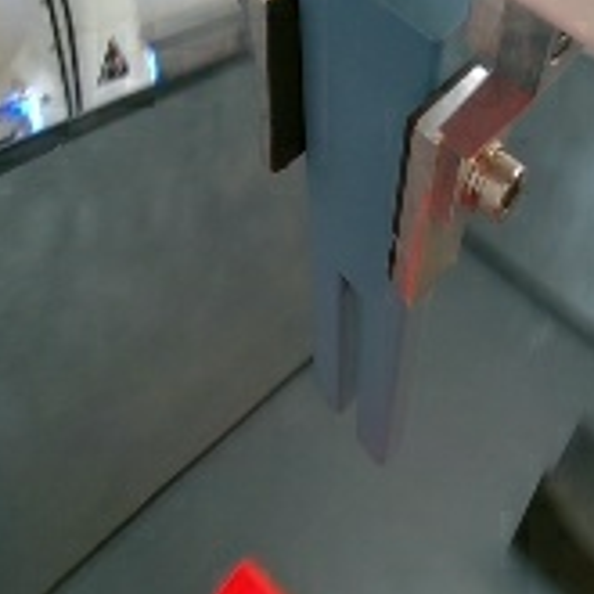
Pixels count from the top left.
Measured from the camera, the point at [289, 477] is 46.0 centimetres away.
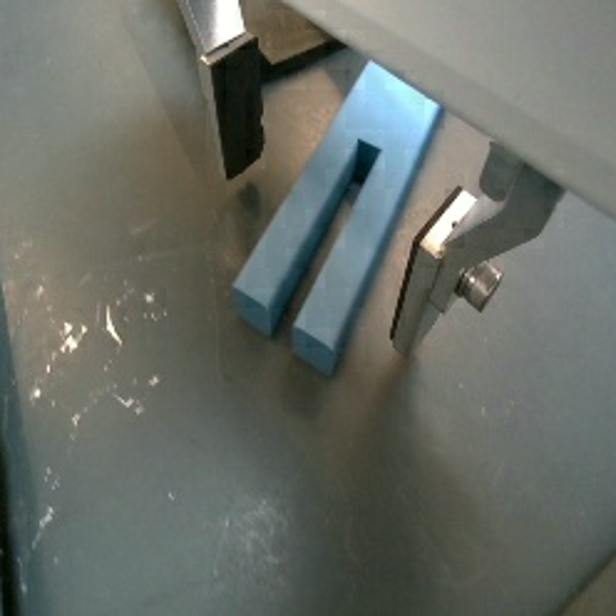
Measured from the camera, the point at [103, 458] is 12.3 centimetres away.
